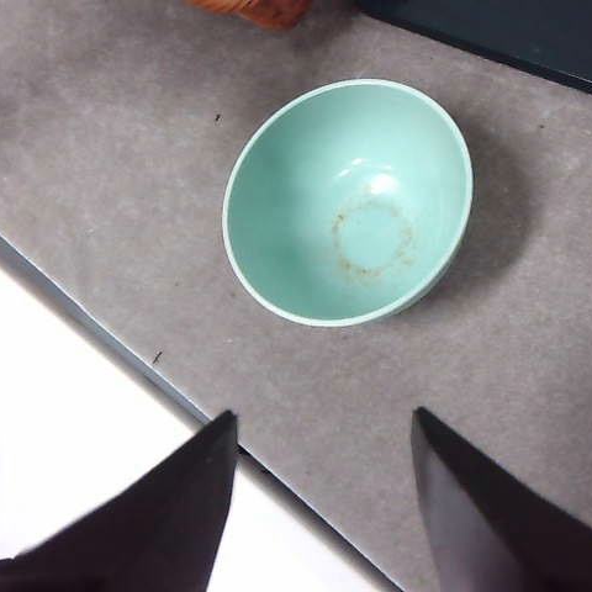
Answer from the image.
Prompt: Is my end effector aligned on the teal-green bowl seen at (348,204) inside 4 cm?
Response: Yes.

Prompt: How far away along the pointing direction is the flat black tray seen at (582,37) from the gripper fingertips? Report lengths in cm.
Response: ~20.7 cm.

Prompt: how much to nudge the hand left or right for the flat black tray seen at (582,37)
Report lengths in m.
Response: 0.132 m to the right.

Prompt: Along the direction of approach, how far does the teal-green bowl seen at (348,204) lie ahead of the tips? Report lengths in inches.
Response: ~8.0 in.

